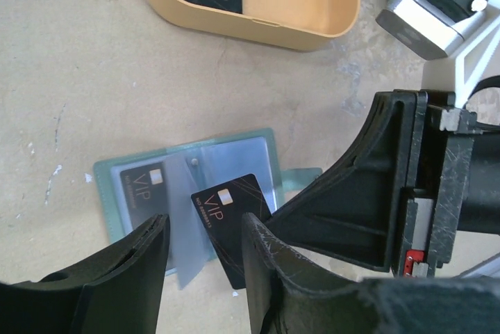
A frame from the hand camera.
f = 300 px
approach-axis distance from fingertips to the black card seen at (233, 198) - 49 mm
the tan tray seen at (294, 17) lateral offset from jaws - Right by 79 mm
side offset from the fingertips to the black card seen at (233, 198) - Right by 17 mm
